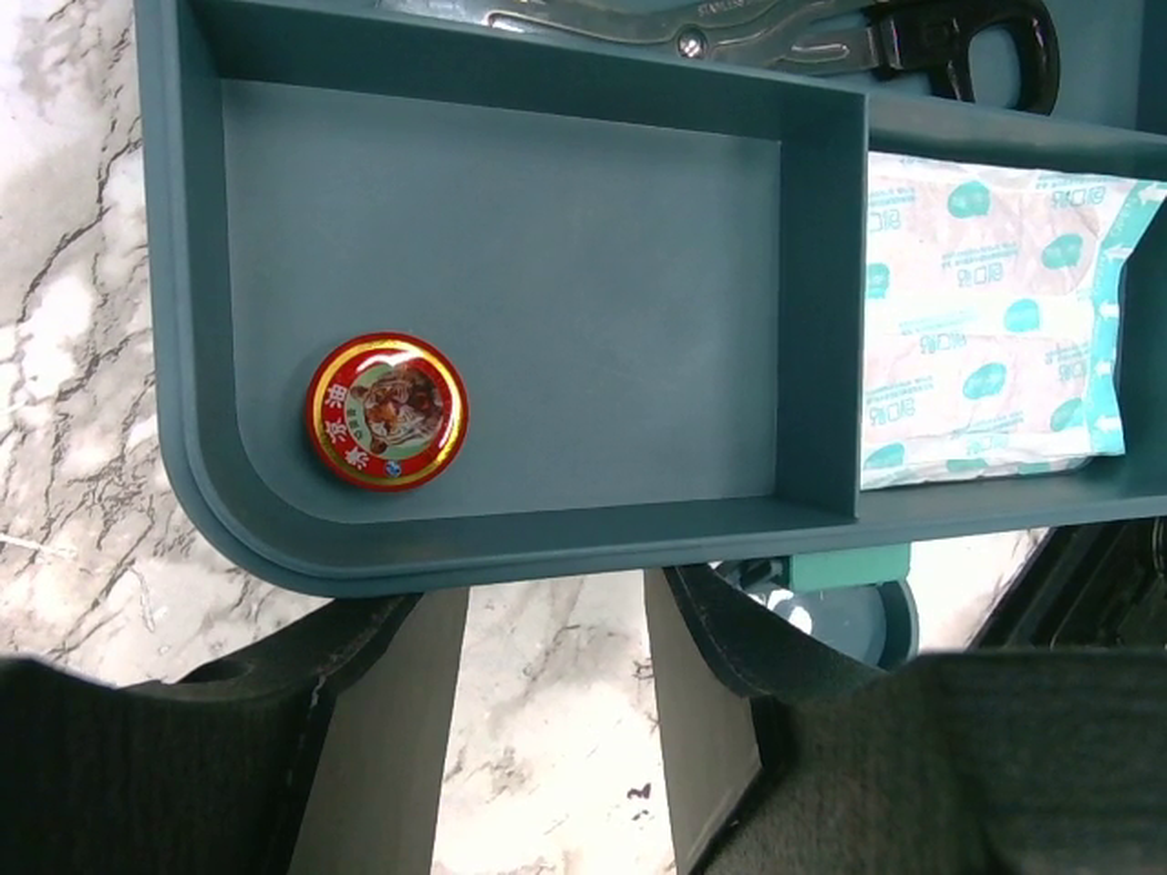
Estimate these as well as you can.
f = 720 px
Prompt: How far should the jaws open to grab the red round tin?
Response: roughly 0.027 m

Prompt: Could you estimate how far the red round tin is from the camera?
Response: That's 0.124 m.

